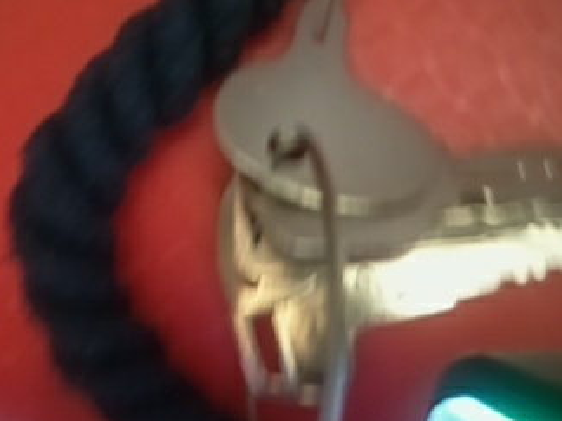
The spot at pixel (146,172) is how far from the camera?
The spot at pixel (146,172) sits 10.4cm from the camera.
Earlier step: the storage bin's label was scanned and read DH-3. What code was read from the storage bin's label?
The code was DH-3.
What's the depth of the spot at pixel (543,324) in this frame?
In this image, the depth of the spot at pixel (543,324) is roughly 9.8cm.
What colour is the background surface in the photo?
The background surface is red.
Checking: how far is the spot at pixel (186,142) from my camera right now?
The camera sees the spot at pixel (186,142) at a depth of 10.4cm.
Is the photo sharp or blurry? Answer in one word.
Blurry
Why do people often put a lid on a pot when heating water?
A lid traps heat, so the water boils faster.
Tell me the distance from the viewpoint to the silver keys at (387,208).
The camera is separated from the silver keys at (387,208) by 9.0cm.
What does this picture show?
It shows a blurry close-up of metal keys on a ring beside a thick, dark twisted rope on a red surface.
